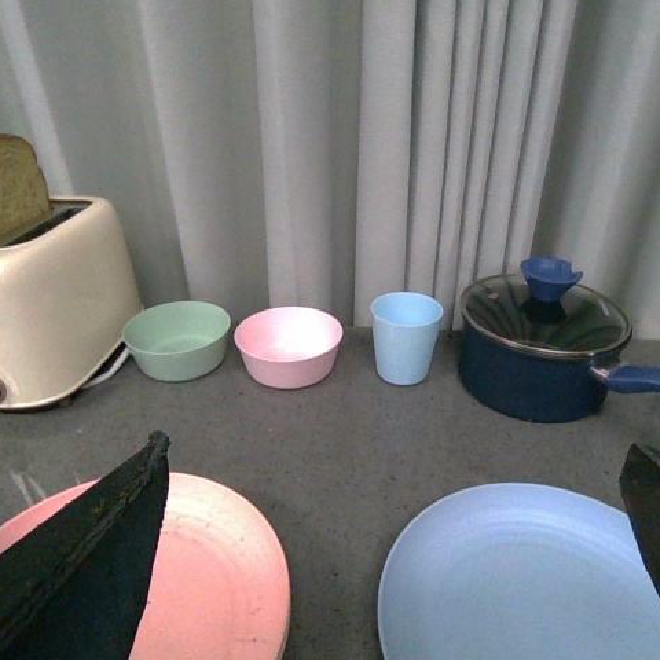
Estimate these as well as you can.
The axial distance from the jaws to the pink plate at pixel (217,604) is 14.6 cm.
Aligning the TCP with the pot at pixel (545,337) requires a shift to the right.
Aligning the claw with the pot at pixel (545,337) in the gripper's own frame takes 17.7 cm right and 18.7 cm down.
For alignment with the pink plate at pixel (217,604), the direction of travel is left.
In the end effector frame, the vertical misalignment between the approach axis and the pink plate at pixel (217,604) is 26.2 cm down.
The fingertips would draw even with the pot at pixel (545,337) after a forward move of 36.7 cm.
